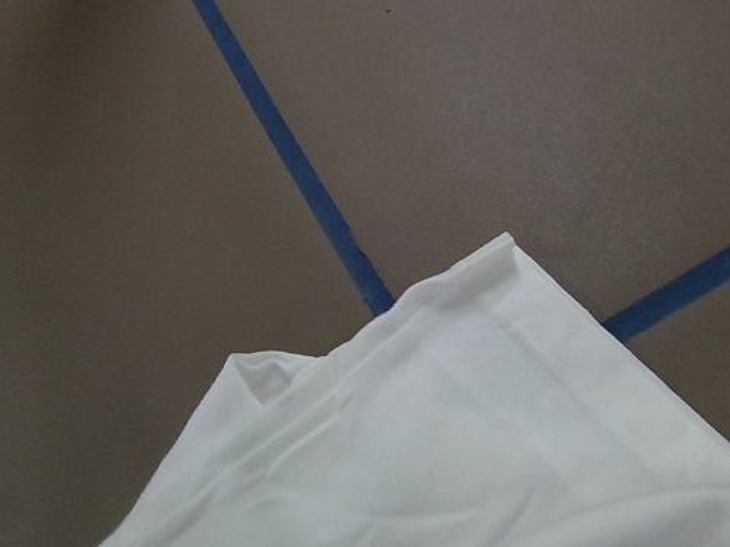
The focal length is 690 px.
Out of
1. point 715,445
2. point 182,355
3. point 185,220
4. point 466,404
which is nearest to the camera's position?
point 715,445

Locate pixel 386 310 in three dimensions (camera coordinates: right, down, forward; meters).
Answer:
(0.008, 0.014, 0.267)

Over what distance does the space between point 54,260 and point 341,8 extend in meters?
0.182

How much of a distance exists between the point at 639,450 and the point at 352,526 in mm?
97

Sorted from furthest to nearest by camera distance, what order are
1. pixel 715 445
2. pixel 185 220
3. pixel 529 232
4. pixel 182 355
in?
pixel 185 220 > pixel 182 355 > pixel 529 232 > pixel 715 445

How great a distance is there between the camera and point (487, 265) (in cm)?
26.1

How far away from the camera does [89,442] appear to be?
0.280 metres

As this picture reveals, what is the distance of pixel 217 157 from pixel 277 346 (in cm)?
10.3

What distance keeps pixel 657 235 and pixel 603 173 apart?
33 mm

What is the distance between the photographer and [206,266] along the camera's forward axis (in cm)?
30.0

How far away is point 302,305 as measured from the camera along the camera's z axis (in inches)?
10.93

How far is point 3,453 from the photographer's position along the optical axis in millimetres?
289

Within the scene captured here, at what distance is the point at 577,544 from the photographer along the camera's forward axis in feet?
0.776

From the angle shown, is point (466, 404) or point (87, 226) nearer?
point (466, 404)

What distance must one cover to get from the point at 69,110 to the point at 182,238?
4.57 inches

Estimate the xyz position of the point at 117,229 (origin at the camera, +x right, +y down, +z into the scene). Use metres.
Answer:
(-0.114, -0.020, 0.323)

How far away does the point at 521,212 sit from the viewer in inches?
10.48

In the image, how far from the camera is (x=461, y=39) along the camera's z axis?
31.1 centimetres

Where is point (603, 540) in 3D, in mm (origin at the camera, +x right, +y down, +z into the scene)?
(81, 91, 235)

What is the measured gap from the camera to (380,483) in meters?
0.237

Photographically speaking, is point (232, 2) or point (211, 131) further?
point (232, 2)

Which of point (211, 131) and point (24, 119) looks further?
point (24, 119)

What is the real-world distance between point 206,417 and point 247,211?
92mm
